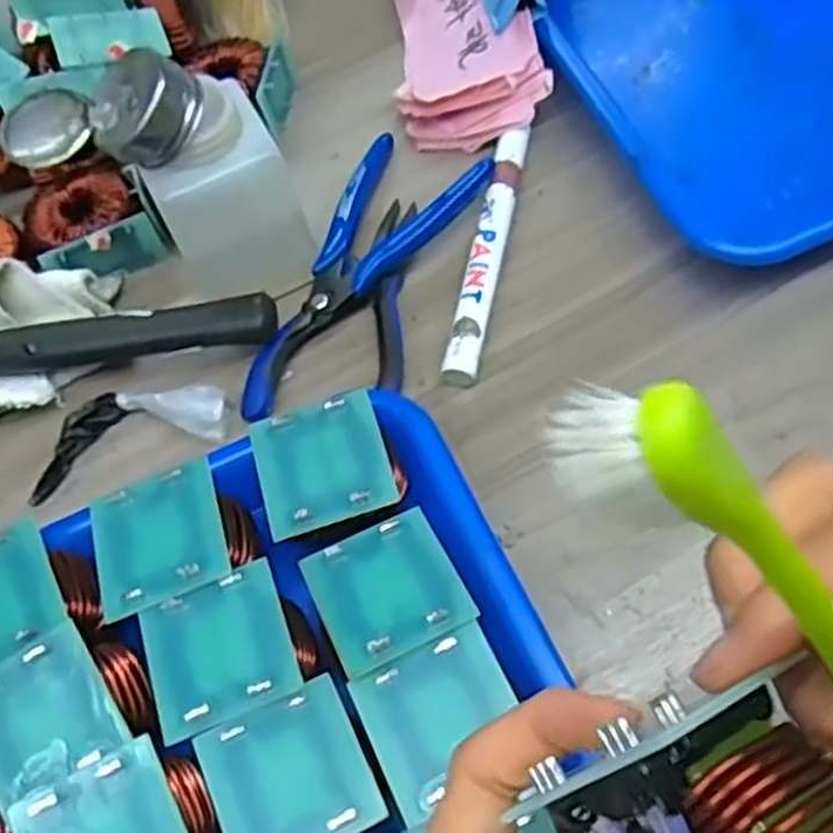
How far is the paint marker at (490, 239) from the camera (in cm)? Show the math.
Edge pixels: (519, 126), (456, 387)
Actual size across the view ≈ 12.2 cm
Size in the image = sqrt((519 - 456)^2 + (387 - 126)^2) = 268 px
Focal length ≈ 870 px
Distance from the camera = focal length * actual size / size in the image = 870 * 12.2 / 268 = 39.6 cm
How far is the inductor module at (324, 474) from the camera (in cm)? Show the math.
Edge pixels: (259, 485), (385, 445)
Actual size across the view ≈ 4.7 cm
Size in the image = sqrt((385 - 259)^2 + (485 - 445)^2) = 132 px
Distance from the camera = focal length * actual size / size in the image = 870 * 4.7 / 132 = 31.0 cm
